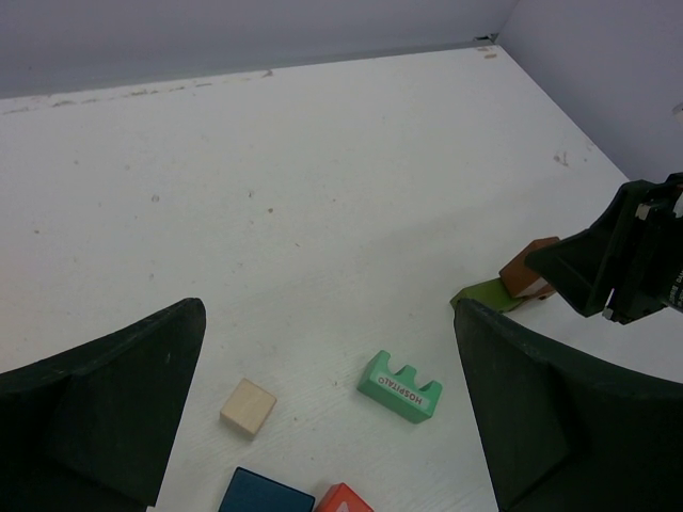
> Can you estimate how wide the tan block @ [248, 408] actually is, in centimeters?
3 centimeters
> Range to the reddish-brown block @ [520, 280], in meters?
0.39 meters
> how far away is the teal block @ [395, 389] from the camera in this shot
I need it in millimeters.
330 millimeters
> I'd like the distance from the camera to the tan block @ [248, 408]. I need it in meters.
0.29 meters
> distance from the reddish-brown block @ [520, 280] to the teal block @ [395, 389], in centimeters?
16 centimeters
